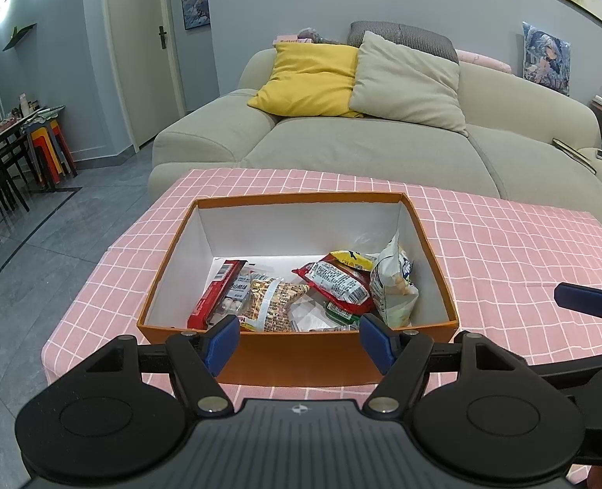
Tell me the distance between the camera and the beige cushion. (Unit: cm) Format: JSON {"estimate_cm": 88.2}
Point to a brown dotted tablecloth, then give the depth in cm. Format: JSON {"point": null, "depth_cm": null}
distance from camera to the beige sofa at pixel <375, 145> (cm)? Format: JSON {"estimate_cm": 76.7}
